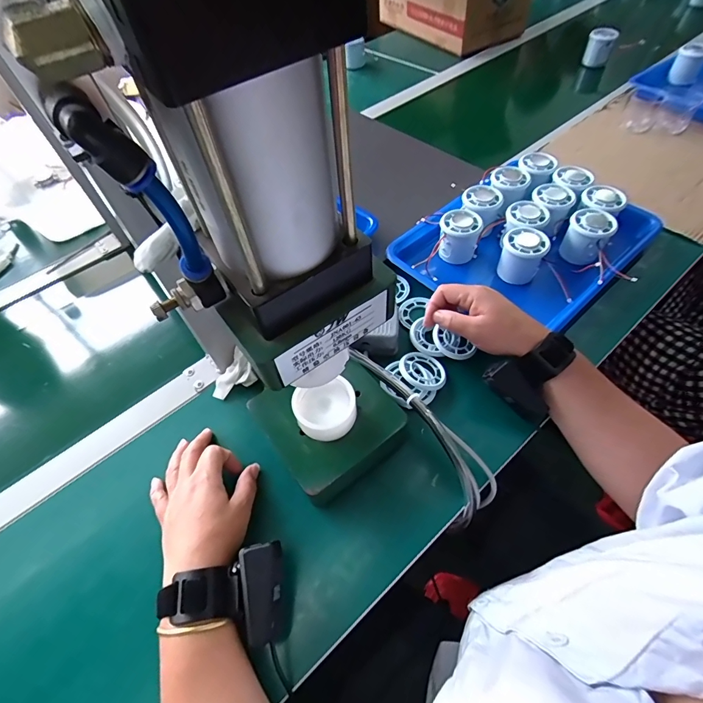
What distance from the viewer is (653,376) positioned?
772 mm

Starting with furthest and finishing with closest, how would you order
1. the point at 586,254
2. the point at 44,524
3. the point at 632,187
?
the point at 632,187
the point at 586,254
the point at 44,524

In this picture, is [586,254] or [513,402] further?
[586,254]

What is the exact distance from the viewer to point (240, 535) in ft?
1.130

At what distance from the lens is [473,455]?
0.394 m

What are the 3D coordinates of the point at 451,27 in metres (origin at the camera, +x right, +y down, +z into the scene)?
(0.250, -0.808, 0.970)

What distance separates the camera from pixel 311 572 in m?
0.366

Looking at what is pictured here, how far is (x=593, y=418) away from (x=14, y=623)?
1.928ft

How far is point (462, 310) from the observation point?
0.437m

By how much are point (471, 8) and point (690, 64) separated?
52.2 cm

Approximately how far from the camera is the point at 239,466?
41.1 centimetres

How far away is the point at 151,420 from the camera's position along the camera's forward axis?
0.455 metres

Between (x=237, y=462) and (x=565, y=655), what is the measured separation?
31.3cm

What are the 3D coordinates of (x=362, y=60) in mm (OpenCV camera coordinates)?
(29, -751, 1003)

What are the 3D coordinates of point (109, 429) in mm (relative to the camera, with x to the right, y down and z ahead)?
(-285, 92, 458)

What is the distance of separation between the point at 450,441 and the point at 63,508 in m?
0.409

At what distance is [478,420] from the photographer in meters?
0.456

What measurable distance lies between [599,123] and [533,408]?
0.786 m

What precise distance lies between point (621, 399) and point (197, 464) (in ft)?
1.440

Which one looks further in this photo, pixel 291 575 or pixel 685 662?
pixel 291 575

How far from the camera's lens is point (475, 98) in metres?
1.194

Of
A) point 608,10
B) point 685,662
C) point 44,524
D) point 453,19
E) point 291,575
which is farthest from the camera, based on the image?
point 608,10

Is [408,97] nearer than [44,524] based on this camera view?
No
